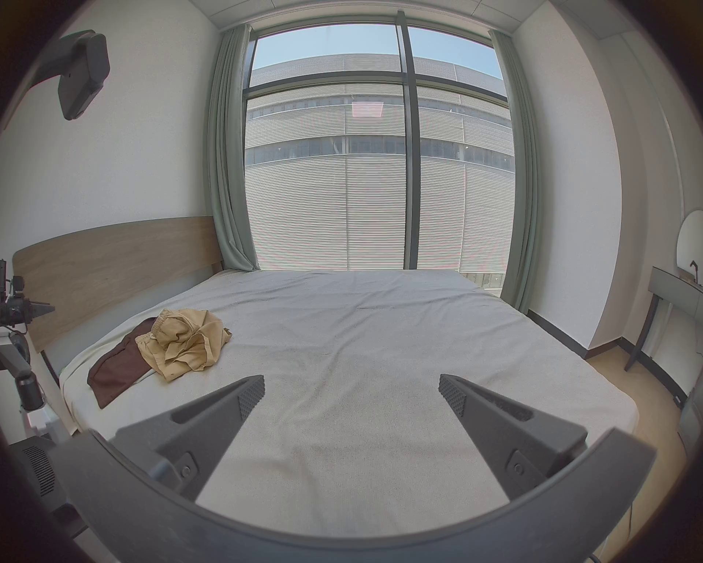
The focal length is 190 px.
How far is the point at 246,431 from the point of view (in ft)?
0.931

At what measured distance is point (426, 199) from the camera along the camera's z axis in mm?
1329

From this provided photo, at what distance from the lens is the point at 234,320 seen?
0.693 metres

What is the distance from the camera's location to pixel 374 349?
21.16 inches

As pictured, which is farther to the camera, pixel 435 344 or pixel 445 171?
pixel 445 171

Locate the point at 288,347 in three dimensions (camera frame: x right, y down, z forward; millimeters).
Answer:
(-191, 201, 549)

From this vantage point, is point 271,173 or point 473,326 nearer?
point 473,326

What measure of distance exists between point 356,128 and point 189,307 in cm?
168.2

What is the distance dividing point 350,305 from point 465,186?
1339 millimetres

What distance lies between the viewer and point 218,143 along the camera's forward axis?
3.573 feet

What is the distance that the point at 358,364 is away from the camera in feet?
1.581

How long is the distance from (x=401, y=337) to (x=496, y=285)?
1.472 m

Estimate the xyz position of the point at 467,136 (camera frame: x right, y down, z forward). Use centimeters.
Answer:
(95.6, -118.6, 116.2)

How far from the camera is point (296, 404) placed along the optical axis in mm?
361

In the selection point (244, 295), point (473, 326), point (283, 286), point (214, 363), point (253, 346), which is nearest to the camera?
point (214, 363)

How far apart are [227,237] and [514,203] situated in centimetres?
243.5

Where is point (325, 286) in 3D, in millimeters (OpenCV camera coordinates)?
(-146, 24, 1090)

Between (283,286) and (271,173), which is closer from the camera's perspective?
(283,286)

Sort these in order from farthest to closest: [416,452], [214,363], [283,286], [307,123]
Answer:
[307,123]
[283,286]
[214,363]
[416,452]

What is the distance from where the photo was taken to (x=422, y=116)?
1148 millimetres

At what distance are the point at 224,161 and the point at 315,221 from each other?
895 millimetres

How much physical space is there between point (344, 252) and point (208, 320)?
114.4 centimetres

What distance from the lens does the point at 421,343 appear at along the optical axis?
0.559 m
